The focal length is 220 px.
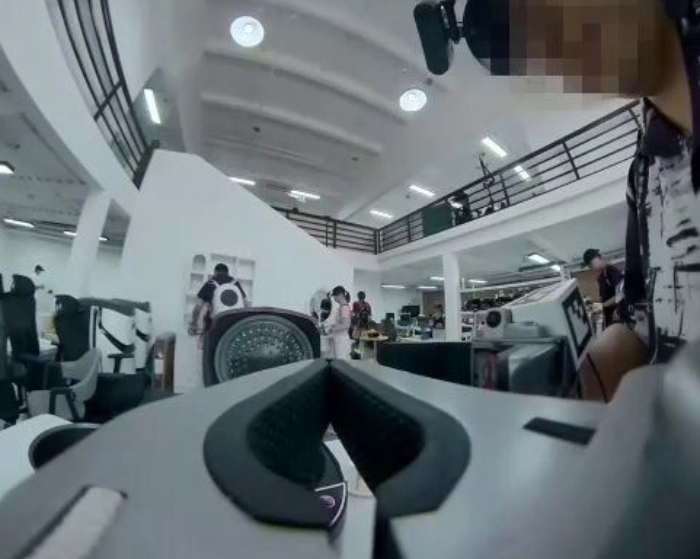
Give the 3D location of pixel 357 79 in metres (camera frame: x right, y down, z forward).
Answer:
(0.311, -4.797, 4.083)

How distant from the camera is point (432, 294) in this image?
9.673 metres

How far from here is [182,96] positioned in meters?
2.887

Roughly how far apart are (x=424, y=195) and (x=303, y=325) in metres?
8.748

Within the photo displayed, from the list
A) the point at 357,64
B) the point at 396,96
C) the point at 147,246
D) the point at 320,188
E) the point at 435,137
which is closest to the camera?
the point at 147,246

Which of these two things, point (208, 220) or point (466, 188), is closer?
point (208, 220)

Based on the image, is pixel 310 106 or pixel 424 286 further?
pixel 424 286

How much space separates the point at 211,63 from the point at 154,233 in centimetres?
438.7

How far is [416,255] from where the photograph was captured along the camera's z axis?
17.307 ft

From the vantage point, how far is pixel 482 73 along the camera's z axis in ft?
11.218

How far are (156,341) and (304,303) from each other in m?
2.346

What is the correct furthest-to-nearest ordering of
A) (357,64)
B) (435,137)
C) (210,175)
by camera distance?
(435,137) → (357,64) → (210,175)

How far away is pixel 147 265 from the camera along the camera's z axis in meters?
2.461

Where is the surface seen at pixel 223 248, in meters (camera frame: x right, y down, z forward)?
(-1.966, -0.460, 3.061)

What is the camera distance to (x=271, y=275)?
346.6 centimetres

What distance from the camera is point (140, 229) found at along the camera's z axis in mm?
2454

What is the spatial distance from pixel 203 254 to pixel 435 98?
6.562 metres

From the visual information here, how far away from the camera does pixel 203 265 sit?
2793 millimetres

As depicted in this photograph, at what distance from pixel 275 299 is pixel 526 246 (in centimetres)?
510.6

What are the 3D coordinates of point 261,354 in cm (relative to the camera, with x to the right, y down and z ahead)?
(-21.0, 18.6, 49.9)

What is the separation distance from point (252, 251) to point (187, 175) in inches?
71.18

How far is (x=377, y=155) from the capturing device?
6.757 metres

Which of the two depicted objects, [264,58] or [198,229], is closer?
[198,229]
